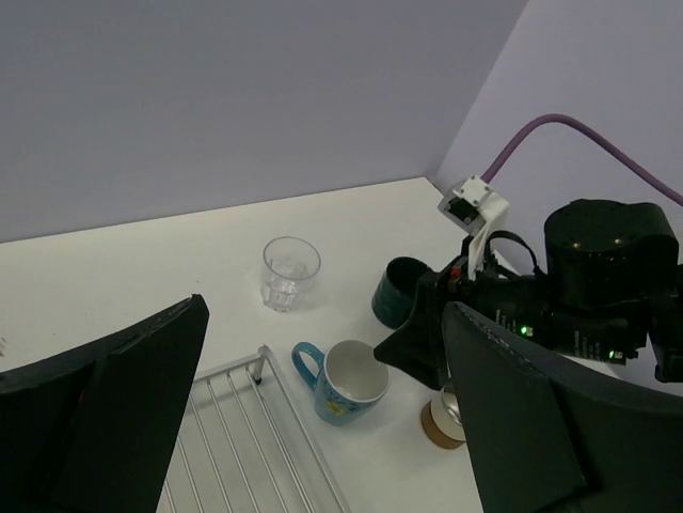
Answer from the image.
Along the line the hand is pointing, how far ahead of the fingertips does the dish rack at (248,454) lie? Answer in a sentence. The along-axis distance from the fingertips to the dish rack at (248,454) works out to 5.1 cm.
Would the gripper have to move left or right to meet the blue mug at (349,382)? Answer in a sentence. To reach the blue mug at (349,382), the hand has to go right.
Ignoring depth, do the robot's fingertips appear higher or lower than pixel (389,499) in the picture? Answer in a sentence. In the picture, the robot's fingertips appear higher than pixel (389,499).
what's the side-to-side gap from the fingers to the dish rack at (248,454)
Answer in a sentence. Measured left/right from the fingertips, the dish rack at (248,454) sits 10.2 cm to the left.
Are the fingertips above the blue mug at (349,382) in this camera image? Yep.
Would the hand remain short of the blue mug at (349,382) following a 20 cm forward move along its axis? nope
